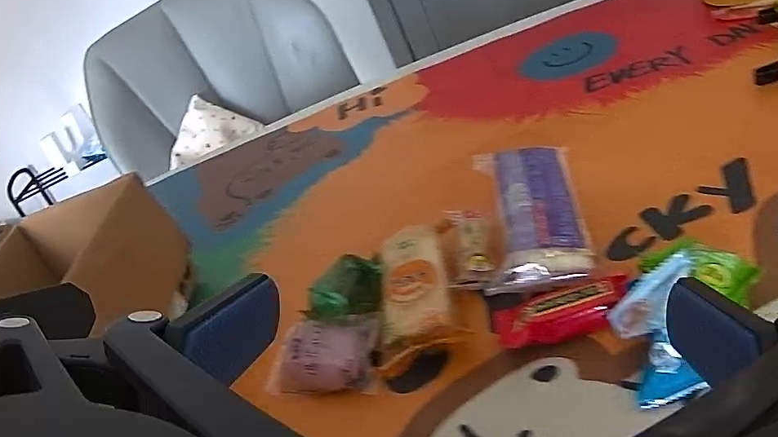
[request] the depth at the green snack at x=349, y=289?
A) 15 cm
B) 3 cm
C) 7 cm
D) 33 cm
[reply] D) 33 cm
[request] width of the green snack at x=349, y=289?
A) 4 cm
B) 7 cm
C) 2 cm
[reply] A) 4 cm
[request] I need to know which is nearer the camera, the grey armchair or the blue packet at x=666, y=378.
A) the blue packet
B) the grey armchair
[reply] A) the blue packet
